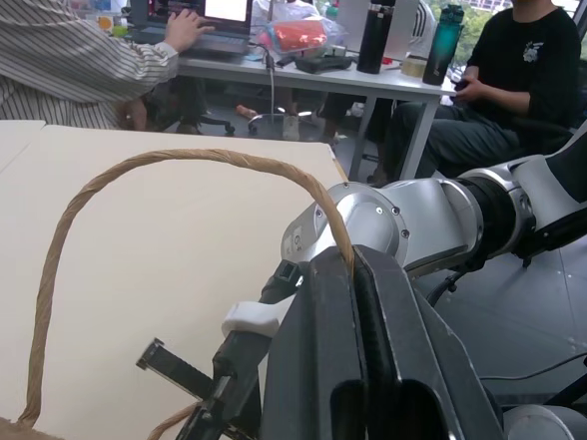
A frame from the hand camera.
how far away is the spot at <4, 166> from the camera in this shot
=> 482 millimetres.
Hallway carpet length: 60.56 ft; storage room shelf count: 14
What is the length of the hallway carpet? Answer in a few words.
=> 60.56 ft
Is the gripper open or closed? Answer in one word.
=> Closed
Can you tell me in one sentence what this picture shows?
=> A robot's dark gripper pinches a twisted brown cord over a pale tabletop, with a silver robot arm nearby and people sitting around a desk with a laptop and bottles in the background.
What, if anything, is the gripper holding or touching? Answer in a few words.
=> A twisted brown cord
Would you say the spot at <491, 247> or the desk at <313, 78> is farther from the camera?
=> The desk at <313, 78>.
Depth reading at the spot at <204, 381>?
=> 174 millimetres.
